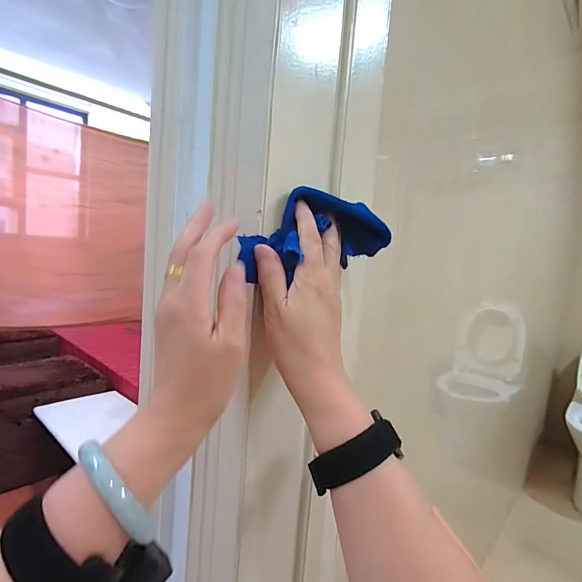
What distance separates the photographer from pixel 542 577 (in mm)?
1166

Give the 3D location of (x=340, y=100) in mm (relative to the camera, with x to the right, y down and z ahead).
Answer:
(47, -180, 350)

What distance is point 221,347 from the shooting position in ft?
0.75

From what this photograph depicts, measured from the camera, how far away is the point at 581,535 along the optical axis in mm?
1383

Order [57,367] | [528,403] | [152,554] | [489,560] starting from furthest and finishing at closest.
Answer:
[528,403], [57,367], [489,560], [152,554]

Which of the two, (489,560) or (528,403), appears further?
(528,403)

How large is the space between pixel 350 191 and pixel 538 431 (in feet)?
6.68

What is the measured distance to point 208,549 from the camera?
1.164 feet

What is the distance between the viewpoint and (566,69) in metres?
1.73

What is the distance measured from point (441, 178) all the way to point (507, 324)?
94.7 cm

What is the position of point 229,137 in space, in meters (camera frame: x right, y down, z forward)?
(-0.054, -0.134, 0.324)

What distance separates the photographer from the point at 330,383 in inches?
10.13

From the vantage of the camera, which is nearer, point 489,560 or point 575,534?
point 489,560

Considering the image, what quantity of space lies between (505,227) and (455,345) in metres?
0.74

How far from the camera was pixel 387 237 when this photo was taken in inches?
13.56

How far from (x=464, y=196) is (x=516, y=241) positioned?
41.1 centimetres

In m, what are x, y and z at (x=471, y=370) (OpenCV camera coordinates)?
(1.024, 0.455, 2.106)

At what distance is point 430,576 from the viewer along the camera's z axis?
21.1cm

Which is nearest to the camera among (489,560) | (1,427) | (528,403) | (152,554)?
(152,554)

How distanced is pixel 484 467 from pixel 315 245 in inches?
86.47

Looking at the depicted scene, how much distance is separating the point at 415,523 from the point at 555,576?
5.188 ft

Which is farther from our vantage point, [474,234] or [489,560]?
[474,234]

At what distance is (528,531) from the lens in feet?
4.67
